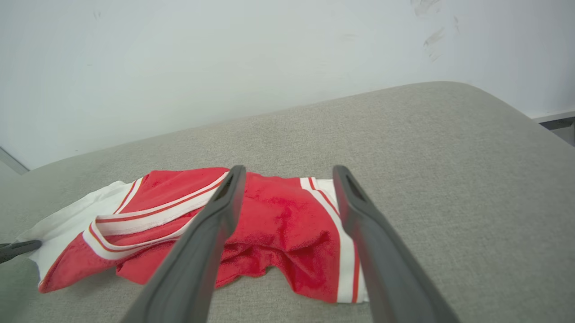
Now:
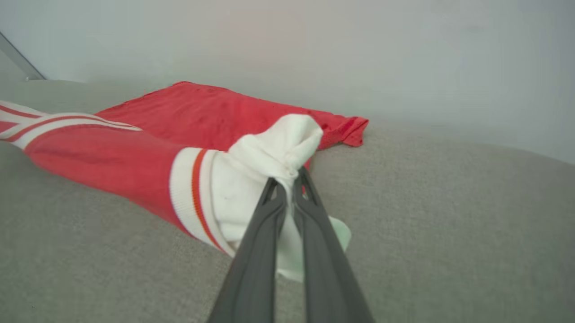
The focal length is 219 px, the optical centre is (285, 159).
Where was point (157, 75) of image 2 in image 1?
[171, 125]
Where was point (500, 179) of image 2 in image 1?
[411, 91]
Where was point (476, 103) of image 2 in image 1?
[394, 69]
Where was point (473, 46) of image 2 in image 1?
[372, 35]
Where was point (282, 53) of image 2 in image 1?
[258, 79]
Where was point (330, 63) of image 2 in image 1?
[291, 75]
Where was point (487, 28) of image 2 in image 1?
[374, 22]
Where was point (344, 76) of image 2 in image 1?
[303, 81]
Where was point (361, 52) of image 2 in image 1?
[308, 61]
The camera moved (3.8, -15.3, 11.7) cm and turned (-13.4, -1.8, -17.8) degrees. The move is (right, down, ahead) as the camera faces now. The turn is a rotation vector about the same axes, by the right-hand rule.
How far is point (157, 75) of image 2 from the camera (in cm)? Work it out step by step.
In image 1: (171, 125)
Lens distortion: small
With the camera's turn undone = (171, 125) rotated by (13.4, 1.8, 17.8) degrees = (195, 36)
Disparity in y = 36 − 75 = -39 px
Pixels from centre = 36 − 159 = -123 px
Depth = (focal length × move down − pixels from centre × move ahead) ÷ disparity = (219 × (-15.3) − (-123) × 11.7) ÷ (-39) = (-3350.7 − (-1439.1)) ÷ (-39) = -1911.6 ÷ (-39) = 49.0 cm
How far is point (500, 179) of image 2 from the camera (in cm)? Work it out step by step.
In image 1: (411, 91)
Lens distortion: too large to triangulate
Depth by eye ≈ 23.3 cm
